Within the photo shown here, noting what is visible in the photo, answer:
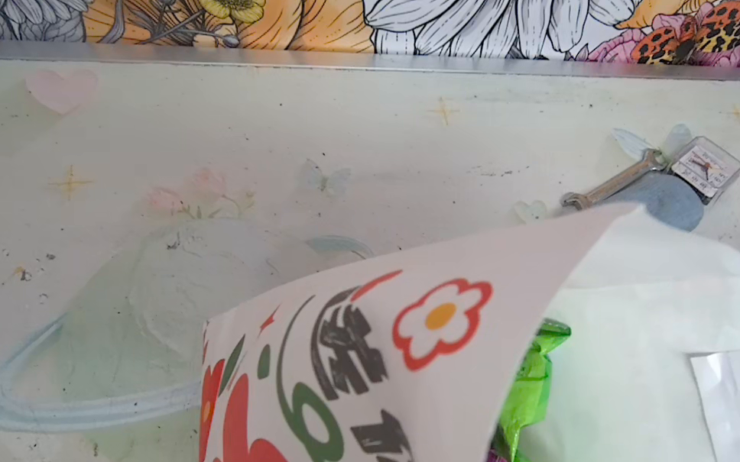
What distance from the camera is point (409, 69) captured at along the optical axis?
1.887 feet

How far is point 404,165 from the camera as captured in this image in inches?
19.78

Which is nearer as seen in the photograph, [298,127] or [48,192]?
[48,192]

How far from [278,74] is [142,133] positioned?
0.134 meters

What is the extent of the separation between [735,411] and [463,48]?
49.2cm

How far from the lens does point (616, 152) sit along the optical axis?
1.760 ft

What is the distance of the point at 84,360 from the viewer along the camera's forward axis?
0.390 m

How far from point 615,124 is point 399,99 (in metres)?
0.243

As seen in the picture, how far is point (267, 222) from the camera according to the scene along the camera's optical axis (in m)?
0.458

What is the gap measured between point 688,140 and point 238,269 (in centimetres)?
49.3

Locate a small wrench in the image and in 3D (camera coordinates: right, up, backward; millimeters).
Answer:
[613, 184], at (254, 46, -511)

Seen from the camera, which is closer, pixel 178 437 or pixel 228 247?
pixel 178 437

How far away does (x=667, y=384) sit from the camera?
207 mm

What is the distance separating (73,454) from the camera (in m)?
0.358

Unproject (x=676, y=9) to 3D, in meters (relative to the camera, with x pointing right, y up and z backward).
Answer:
(0.357, 0.240, -0.577)

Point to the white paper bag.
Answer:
(363, 415)

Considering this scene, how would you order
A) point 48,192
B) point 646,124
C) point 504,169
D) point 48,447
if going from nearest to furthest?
point 48,447, point 48,192, point 504,169, point 646,124

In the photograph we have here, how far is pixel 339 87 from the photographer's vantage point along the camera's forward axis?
0.544 m

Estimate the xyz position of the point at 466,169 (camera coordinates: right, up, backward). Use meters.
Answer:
(0.097, 0.055, -0.506)
